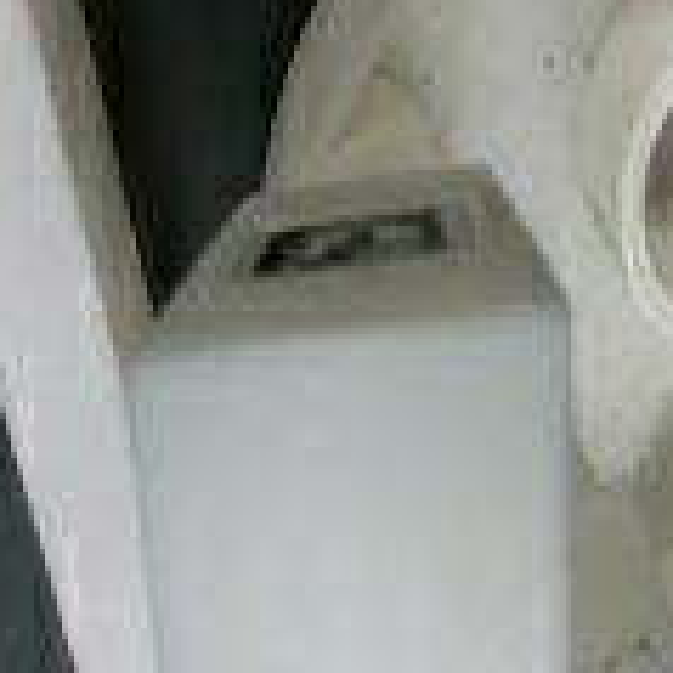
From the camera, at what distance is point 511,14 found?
0.532 ft

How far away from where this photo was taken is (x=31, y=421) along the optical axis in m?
0.149

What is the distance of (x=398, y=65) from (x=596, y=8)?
3.6 cm

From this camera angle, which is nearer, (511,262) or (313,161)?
(511,262)

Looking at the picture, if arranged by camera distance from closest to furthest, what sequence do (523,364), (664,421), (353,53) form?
(523,364) → (353,53) → (664,421)

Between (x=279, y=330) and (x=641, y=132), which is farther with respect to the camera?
(x=641, y=132)

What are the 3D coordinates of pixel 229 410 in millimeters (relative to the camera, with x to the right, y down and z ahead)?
(-9, 3, 71)

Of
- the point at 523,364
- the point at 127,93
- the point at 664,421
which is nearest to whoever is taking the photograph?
the point at 523,364

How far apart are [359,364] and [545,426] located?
14mm

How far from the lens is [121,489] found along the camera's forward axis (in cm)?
15.5

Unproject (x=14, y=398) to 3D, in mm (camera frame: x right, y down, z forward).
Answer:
(-55, 6, 148)

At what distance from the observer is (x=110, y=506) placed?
155 mm

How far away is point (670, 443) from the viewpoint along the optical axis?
19.1 cm

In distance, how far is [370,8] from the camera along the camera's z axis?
0.480 ft

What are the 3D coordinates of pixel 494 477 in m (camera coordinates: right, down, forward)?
(0.012, 0.006, 0.071)

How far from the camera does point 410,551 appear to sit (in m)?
0.073

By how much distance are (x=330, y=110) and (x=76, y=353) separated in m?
0.048

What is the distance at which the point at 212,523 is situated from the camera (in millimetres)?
73

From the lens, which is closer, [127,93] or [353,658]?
[353,658]

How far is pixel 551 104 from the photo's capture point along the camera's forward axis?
0.168 m

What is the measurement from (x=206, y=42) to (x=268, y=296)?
94 mm

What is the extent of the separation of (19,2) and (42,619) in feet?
0.304
